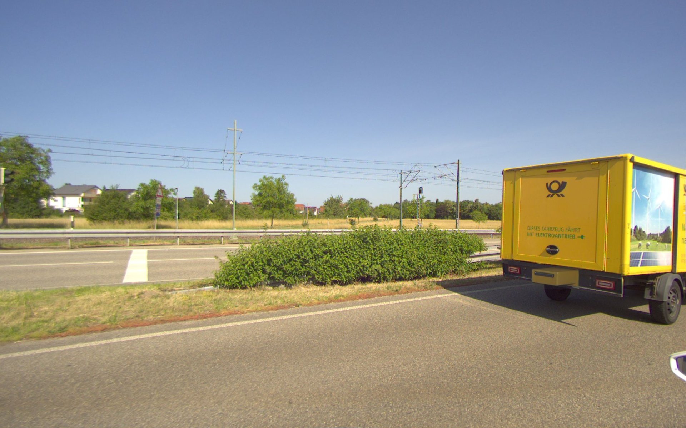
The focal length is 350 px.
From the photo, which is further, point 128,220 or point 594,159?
point 128,220

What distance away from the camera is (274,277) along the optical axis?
769 cm

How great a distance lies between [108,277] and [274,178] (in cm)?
3718

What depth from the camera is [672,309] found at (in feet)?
18.7

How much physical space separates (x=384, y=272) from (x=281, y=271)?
98.6 inches

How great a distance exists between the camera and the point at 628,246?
464 centimetres

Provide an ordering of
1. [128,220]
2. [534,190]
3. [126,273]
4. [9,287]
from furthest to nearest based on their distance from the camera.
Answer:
1. [128,220]
2. [126,273]
3. [9,287]
4. [534,190]

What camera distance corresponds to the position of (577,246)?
3.98 metres

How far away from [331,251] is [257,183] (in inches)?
1404

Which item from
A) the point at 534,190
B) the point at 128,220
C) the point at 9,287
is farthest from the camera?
the point at 128,220

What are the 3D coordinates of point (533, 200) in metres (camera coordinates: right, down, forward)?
(2.36, -0.19, 4.40)

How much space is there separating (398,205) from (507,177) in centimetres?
4011

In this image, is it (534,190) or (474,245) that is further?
(474,245)

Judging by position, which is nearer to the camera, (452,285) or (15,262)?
(452,285)

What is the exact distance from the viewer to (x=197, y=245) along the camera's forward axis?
15.9m

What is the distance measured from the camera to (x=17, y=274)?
8505 millimetres

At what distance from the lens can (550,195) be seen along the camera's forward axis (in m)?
4.23

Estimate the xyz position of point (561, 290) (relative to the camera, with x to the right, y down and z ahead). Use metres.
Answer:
(2.53, 0.84, 4.12)

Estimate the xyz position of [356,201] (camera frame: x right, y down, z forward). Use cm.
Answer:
(142, -204, 4854)

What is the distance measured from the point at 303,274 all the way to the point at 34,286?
17.1 ft

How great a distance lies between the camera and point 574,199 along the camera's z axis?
4.01 meters

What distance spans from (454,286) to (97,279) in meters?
7.96

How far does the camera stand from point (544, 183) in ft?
14.2
